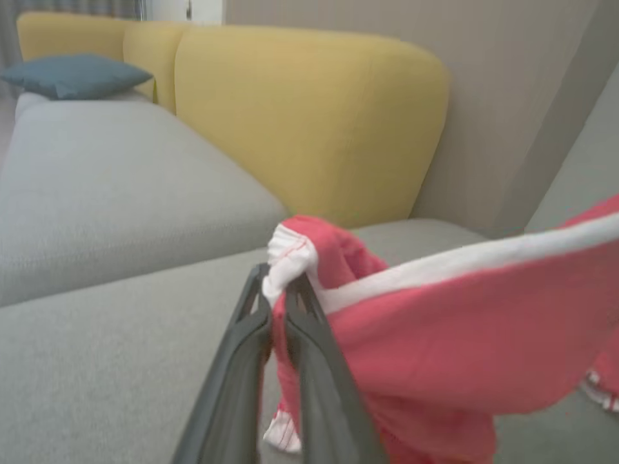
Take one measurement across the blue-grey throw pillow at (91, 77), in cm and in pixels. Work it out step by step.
Actual size ≈ 64.9 cm
Endpoints: (0, 77), (152, 77)
Size in pixels = 152 - 0 = 152 px
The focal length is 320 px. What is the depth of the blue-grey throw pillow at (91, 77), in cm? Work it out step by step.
Distance = focal length × actual size / size in pixels = 320 × 64.9 / 152 = 136.6 cm
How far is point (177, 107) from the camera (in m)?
1.371
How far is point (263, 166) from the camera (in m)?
0.829
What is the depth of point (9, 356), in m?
0.278
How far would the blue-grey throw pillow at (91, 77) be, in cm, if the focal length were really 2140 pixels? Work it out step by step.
Distance = focal length × actual size / size in pixels = 2140 × 64.9 / 152 = 913.7 cm
